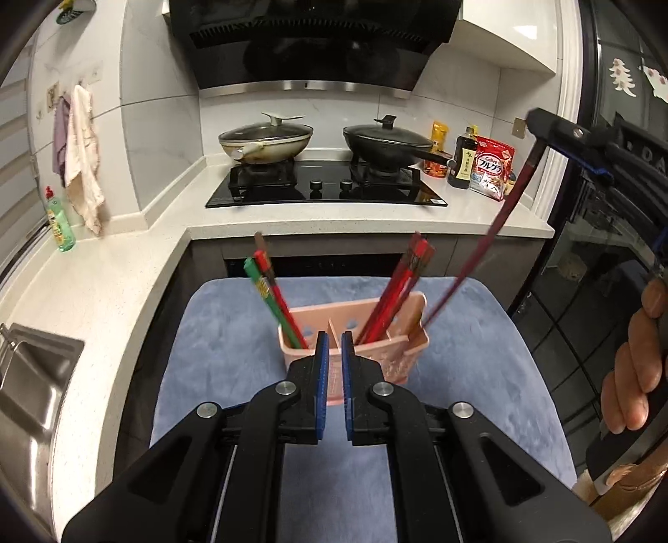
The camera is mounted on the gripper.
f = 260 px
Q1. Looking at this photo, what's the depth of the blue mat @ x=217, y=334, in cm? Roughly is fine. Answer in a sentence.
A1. I'd estimate 41 cm.

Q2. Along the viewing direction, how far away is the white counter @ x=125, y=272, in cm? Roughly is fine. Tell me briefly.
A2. Somewhere near 43 cm.

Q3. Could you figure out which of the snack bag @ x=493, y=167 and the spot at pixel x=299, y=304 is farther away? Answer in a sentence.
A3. The farther one is the snack bag @ x=493, y=167.

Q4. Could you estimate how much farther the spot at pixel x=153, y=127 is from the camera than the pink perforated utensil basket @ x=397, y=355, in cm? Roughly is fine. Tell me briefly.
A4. by 24 cm

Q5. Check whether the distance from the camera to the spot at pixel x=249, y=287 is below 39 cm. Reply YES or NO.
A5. NO

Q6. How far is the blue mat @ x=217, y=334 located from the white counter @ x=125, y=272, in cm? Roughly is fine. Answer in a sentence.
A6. It's about 28 cm.

